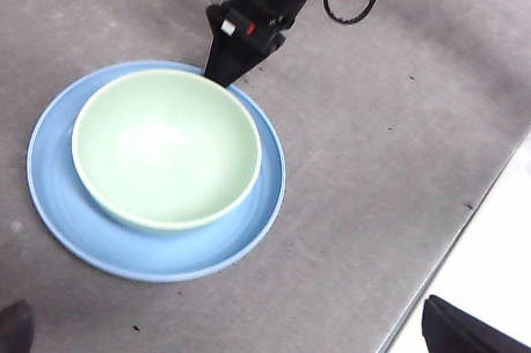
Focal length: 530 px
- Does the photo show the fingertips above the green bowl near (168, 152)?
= no
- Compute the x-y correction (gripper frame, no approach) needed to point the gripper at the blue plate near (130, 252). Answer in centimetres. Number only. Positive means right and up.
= -8.0, -12.5
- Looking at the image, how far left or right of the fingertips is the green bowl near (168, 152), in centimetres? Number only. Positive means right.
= -5.5
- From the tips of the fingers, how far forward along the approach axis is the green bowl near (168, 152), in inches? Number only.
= 13.4
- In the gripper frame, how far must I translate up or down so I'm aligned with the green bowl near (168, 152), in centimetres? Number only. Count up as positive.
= -6.3
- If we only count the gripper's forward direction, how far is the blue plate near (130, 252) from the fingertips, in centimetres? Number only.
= 26.9
